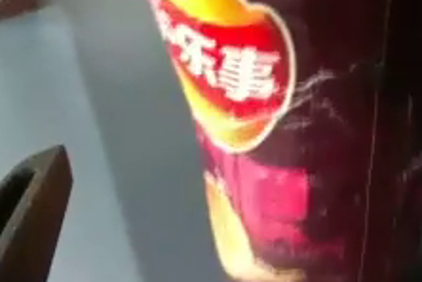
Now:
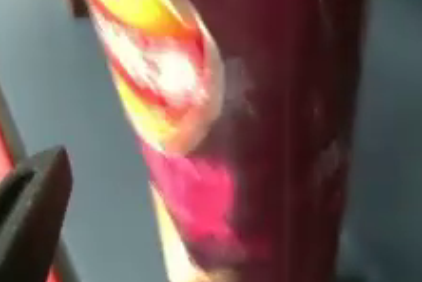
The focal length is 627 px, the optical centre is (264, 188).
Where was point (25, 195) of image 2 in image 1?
on the gripper
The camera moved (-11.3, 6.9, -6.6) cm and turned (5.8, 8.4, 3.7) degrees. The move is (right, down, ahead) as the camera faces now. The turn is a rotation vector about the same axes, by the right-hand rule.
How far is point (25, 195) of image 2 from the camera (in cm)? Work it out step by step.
Same point in image 1: it moves with the camera, so can't triangulate
Estimated depth: about 10.4 cm
